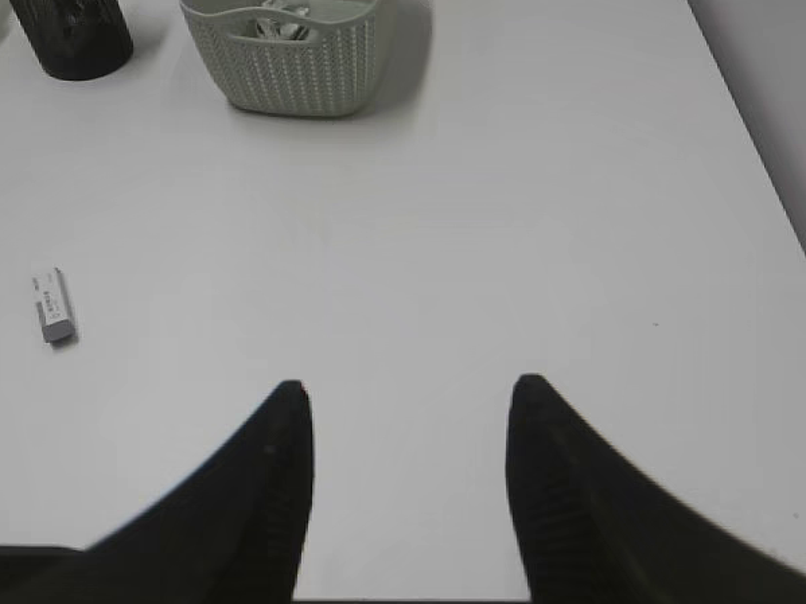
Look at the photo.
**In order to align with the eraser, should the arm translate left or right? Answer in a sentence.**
The answer is left.

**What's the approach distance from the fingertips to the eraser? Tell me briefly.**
About 269 millimetres along the axis.

